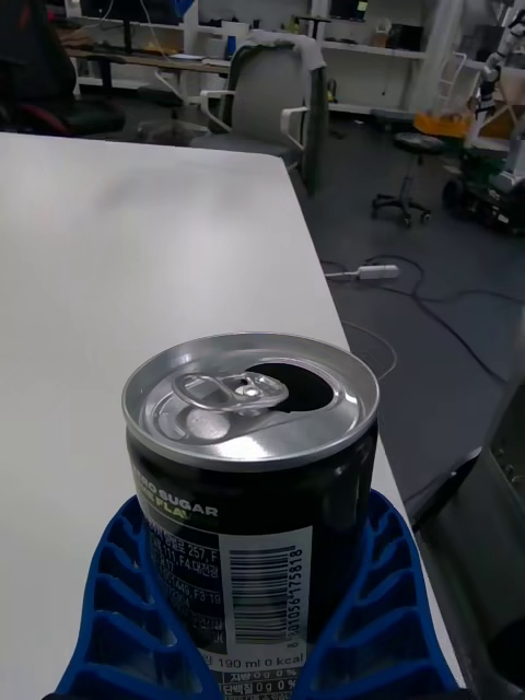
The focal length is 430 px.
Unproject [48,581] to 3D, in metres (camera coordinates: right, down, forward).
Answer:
(-0.087, 0.094, 0.175)

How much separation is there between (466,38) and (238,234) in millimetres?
5734

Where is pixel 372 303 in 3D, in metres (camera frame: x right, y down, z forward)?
(0.515, -0.226, 1.986)

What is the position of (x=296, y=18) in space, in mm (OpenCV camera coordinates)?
(378, -3516, 4475)

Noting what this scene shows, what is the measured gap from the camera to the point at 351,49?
4.818 metres

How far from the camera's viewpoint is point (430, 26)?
471.3 centimetres

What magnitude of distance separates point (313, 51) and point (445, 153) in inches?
112.21

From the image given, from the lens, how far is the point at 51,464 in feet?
0.722

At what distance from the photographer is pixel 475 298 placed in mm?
2099

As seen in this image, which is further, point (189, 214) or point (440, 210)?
point (440, 210)

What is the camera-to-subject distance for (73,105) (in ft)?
7.619

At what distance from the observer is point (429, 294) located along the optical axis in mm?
2086

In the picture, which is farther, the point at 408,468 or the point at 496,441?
the point at 408,468

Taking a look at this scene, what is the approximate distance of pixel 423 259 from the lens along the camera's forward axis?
2394 mm

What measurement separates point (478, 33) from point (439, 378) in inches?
192.21

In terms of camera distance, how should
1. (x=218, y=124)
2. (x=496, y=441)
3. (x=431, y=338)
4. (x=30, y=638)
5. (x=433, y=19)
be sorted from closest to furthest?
(x=30, y=638), (x=496, y=441), (x=431, y=338), (x=218, y=124), (x=433, y=19)

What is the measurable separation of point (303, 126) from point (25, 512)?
2.450 meters

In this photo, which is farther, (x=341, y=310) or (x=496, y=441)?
(x=341, y=310)

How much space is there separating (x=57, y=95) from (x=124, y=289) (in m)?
2.620

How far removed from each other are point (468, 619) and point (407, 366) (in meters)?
1.369

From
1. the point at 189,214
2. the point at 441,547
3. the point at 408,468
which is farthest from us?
the point at 408,468

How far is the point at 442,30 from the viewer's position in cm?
463.2

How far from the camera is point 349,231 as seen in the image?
263.1 cm
